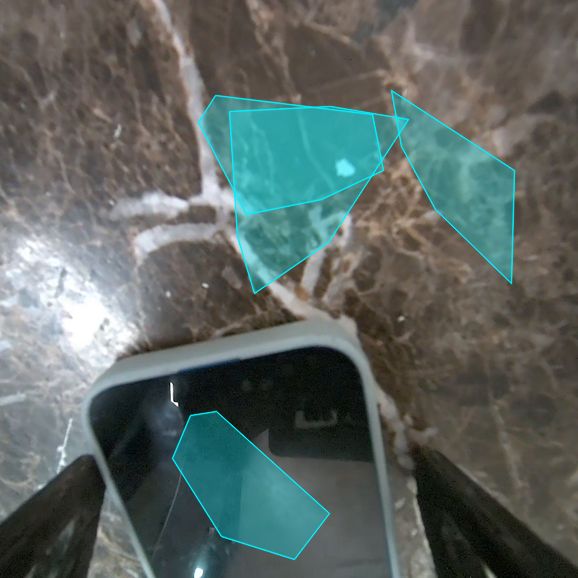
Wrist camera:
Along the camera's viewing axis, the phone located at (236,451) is 3 in out.
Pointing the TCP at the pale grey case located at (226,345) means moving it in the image up.
